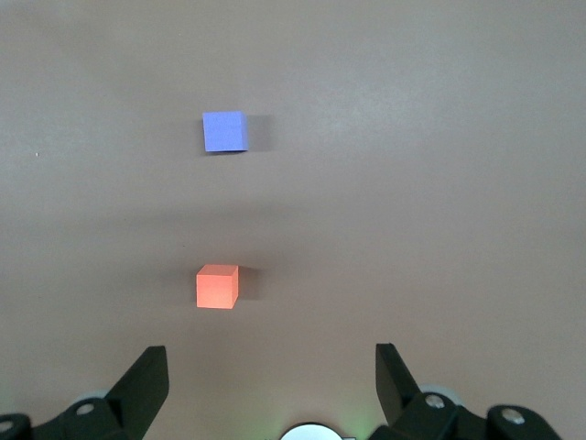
- I need the width of the orange block at (217, 286). I need it in millimeters.
- 78 millimetres
- What distance separates the purple block at (224, 132) from the camera in millimeters?
- 552 millimetres
